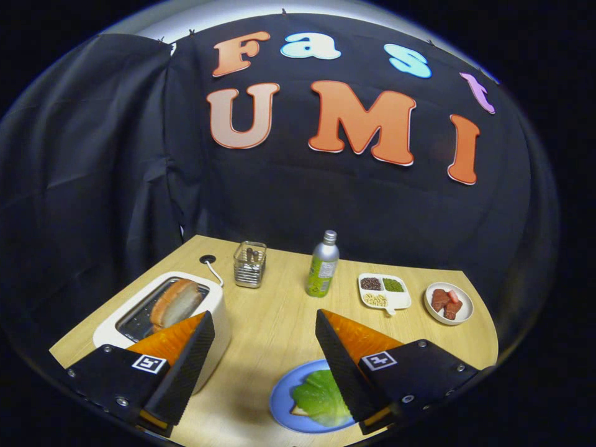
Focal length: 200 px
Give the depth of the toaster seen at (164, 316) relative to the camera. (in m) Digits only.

0.154

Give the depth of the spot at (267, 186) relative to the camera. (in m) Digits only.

0.778

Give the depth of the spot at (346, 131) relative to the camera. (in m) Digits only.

0.615

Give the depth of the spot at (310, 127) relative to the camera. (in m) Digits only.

0.644

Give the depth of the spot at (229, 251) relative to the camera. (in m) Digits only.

0.672

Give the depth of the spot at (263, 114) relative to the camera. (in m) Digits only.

0.661

